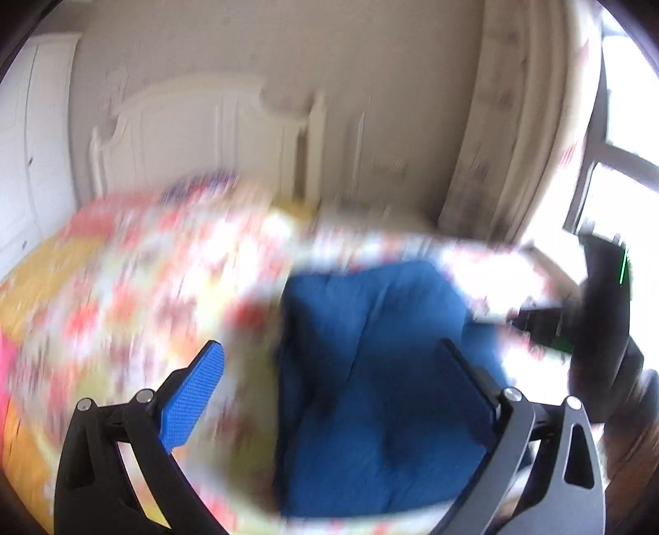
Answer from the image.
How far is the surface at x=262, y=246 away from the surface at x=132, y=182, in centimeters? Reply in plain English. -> approx 135.3 cm
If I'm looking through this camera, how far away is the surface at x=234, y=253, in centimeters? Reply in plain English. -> About 45.3 cm.
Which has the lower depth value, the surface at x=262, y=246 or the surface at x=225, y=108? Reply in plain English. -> The surface at x=262, y=246 is closer.
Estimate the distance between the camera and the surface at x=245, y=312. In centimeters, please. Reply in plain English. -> Close to 37.1 cm.
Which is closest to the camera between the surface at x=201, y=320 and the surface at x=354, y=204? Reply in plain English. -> Pretty sure it's the surface at x=201, y=320.
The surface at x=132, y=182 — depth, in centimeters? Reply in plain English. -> I'd say 115.9 cm.
